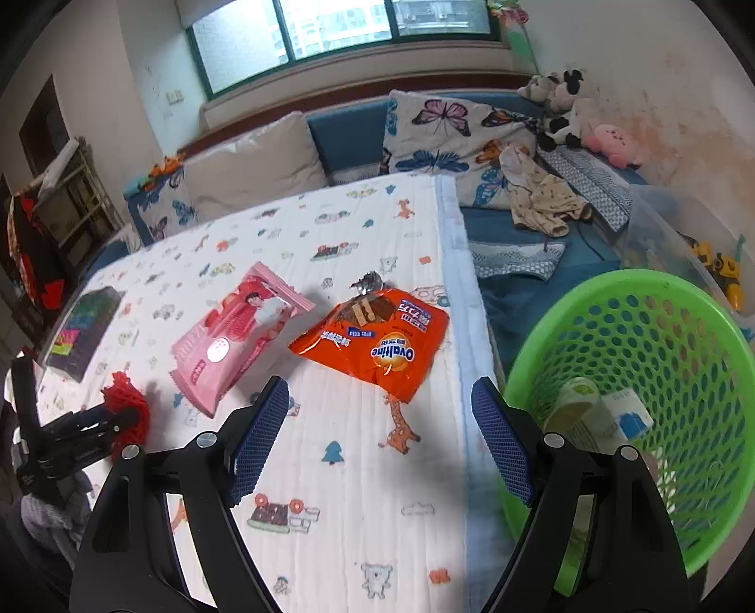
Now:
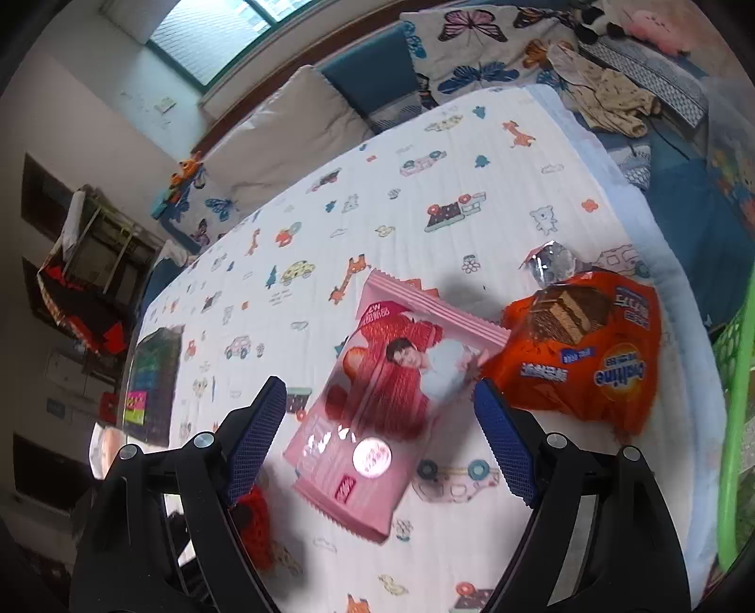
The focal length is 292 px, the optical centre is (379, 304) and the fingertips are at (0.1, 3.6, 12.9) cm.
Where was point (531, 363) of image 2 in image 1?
[328, 331]
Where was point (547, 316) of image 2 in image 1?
[348, 309]
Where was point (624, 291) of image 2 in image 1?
[407, 303]
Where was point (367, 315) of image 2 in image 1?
[244, 280]
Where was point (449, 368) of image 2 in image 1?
[271, 309]
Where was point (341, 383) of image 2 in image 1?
[218, 309]
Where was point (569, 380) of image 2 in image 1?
[350, 347]
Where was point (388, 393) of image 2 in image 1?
[238, 316]
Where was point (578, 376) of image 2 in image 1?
[358, 346]
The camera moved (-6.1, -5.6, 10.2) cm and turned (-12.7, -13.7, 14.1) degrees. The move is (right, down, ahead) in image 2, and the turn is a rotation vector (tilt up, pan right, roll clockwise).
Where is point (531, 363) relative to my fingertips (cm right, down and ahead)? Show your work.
Same point in image 1: (328, 331)
Lens distortion: too large to triangulate
Depth ≈ 13.0 cm
Right of the camera ≈ 7.6 cm
Down from the camera ≈ 3.0 cm
From the fingertips = (right, down, depth) - fingertips = (7.6, 3.0, 13.0) - (0.1, 3.6, 12.9) = (7.5, -0.6, 0.1) cm
If I closed now, would that point be between the fingertips? no
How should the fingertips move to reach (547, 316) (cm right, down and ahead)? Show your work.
Same point in image 1: (348, 309)
Lens distortion: too large to triangulate
Depth ≈ 13.6 cm
Right of the camera ≈ 8.9 cm
Down from the camera ≈ 0.6 cm
From the fingertips = (right, down, depth) - fingertips = (8.9, 0.6, 13.6) - (0.1, 3.6, 12.9) = (8.8, -3.0, 0.7) cm
If I closed now, would that point be between the fingertips? no
